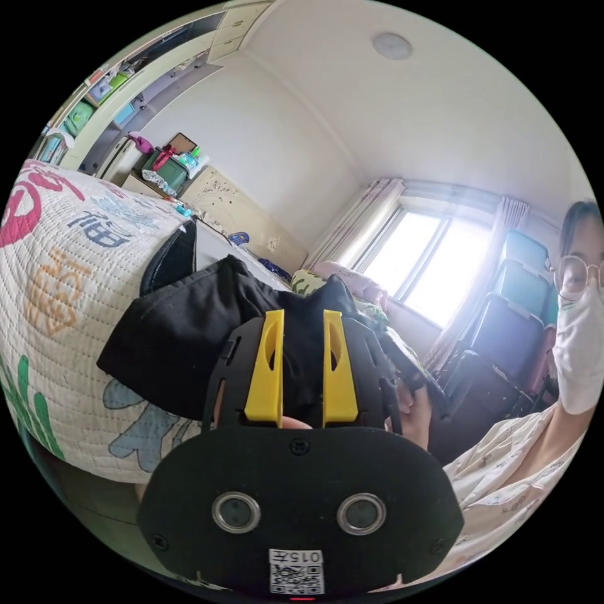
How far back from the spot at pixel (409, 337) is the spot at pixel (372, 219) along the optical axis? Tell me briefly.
My estimate is 157cm.
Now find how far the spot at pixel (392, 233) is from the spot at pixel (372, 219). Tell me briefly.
Straight line: 74cm.
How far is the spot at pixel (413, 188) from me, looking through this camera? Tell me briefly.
About 400cm.
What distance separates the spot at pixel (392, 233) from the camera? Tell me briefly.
It's 450cm away.
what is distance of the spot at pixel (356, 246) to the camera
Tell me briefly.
Its depth is about 446cm.
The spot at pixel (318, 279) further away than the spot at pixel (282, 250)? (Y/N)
N
